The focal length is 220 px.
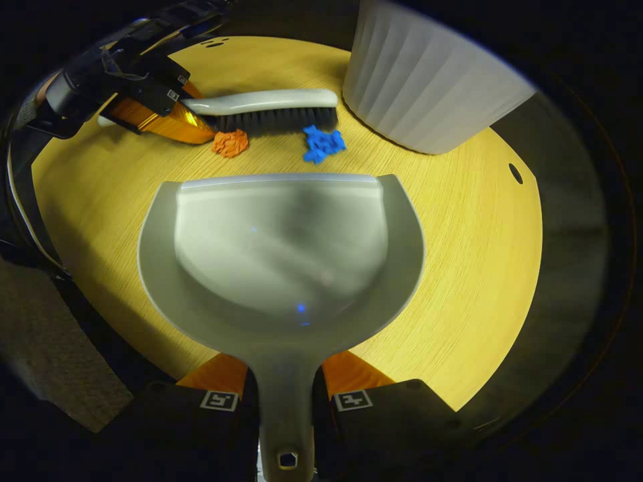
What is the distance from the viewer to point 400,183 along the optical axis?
0.545ft

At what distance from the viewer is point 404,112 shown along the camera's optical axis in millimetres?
179

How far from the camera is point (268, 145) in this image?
8.31 inches

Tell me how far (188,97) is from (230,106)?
0.174 feet

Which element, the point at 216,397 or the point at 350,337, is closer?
the point at 216,397

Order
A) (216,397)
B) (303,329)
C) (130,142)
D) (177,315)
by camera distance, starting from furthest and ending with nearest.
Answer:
1. (130,142)
2. (303,329)
3. (177,315)
4. (216,397)

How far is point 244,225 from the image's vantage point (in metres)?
0.17

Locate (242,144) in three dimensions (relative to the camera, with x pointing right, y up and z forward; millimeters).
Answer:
(-80, 120, 198)

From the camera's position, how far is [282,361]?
3.97 inches

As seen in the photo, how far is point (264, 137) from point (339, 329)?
23.0 cm

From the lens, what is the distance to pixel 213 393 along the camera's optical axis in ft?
0.19

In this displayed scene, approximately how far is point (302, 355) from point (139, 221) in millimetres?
216

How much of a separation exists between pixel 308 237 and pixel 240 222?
5.9 centimetres

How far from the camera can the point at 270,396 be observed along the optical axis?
75 millimetres

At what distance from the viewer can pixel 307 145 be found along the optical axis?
218mm

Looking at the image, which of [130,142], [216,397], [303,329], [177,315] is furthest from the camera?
[130,142]

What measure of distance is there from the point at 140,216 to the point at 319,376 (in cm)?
23.5

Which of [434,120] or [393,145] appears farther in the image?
[393,145]

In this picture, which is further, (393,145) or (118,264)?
(393,145)

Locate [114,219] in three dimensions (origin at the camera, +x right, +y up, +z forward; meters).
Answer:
(-0.234, 0.031, 0.158)

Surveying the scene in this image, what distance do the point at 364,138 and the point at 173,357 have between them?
0.35 meters

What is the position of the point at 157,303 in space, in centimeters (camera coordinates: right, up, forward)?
(-10.2, -4.6, 10.1)

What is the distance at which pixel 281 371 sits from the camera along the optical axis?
9.3cm
